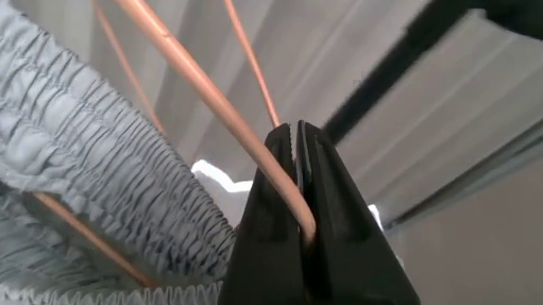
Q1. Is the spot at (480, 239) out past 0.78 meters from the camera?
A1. Yes.

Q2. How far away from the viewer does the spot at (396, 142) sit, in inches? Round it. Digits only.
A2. 48

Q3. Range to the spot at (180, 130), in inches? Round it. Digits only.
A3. 44

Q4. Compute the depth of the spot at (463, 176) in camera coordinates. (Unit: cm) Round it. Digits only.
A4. 140

